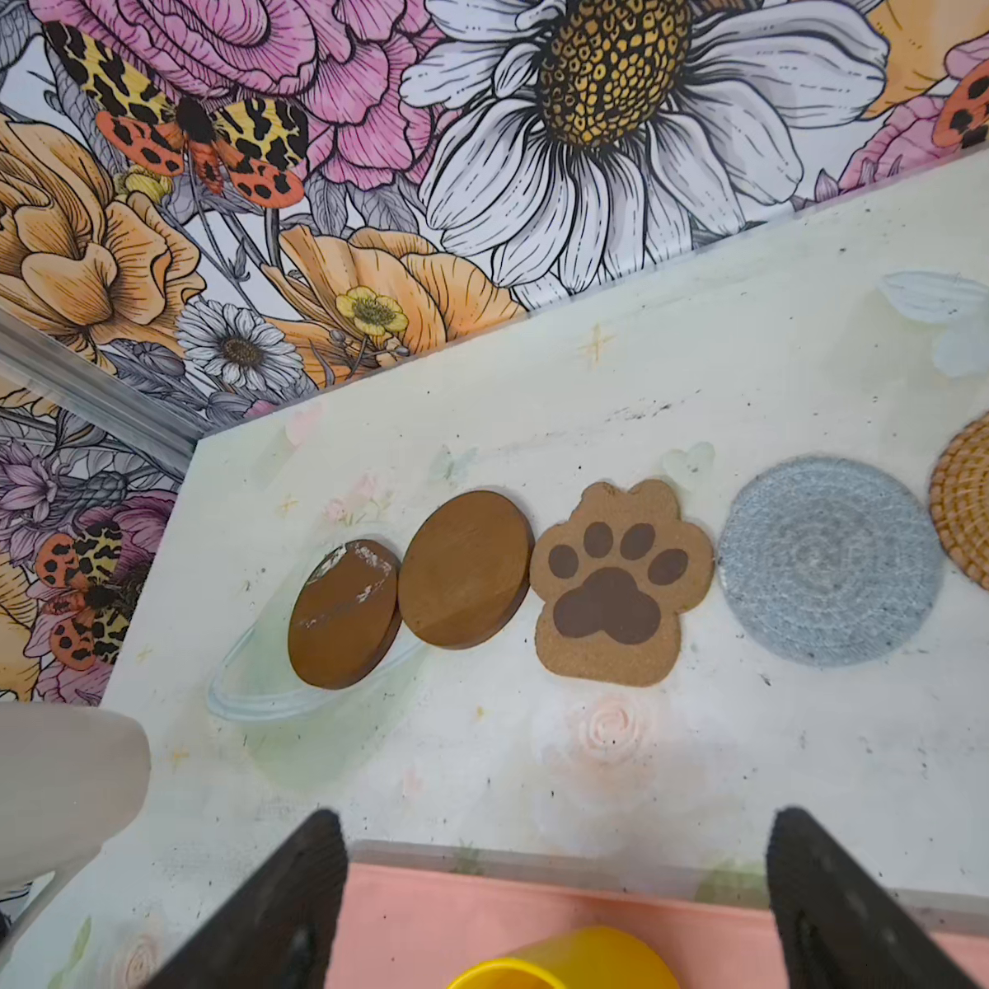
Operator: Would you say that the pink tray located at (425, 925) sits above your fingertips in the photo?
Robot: No.
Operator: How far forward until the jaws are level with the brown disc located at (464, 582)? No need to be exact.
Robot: Counting only the direction the gripper points, the brown disc located at (464, 582) is ahead of the jaw tips by 26cm.
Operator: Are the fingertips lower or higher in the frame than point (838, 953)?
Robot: The fingertips are higher in the frame.
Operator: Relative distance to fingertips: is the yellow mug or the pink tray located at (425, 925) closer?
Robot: Between the yellow mug and the pink tray, my fingertips are closest to the yellow mug.
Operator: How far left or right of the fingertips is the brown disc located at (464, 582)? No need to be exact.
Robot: The lateral move that lines the hand up with the brown disc located at (464, 582) is 6cm left.
